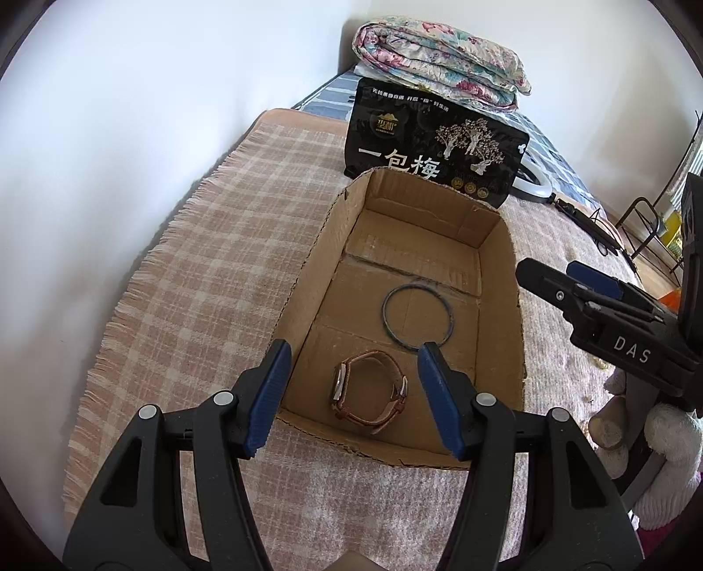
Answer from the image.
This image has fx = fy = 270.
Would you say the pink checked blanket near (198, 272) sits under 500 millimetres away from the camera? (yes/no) yes
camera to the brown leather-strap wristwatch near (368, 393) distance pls 191 millimetres
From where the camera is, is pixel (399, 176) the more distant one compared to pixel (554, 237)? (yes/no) no
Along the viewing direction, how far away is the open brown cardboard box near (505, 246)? 244 millimetres
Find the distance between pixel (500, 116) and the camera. 885 millimetres
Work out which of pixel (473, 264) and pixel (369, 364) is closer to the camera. pixel (369, 364)
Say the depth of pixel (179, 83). 203 millimetres
